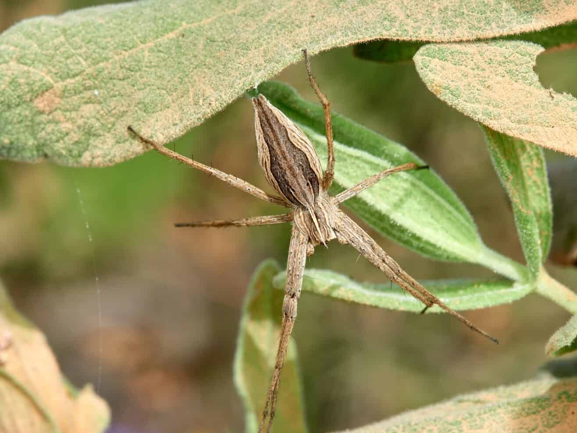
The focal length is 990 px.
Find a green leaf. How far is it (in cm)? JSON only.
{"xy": [539, 37], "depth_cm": 7.5}
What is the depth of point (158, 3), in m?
0.069
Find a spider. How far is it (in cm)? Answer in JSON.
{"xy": [305, 214], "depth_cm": 9.3}
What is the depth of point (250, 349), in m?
0.087
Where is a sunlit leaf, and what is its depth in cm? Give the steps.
Position in the image: (398, 193)
Endpoints: (261, 84), (516, 276)
Apparent span = sqrt((516 - 261)^2 + (276 - 84)^2) = 319 px
Real span ≈ 2.4 cm
Depth = focal length * real span / apparent span = 990 * 2.4 / 319 = 7.4 cm
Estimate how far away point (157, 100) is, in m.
0.067
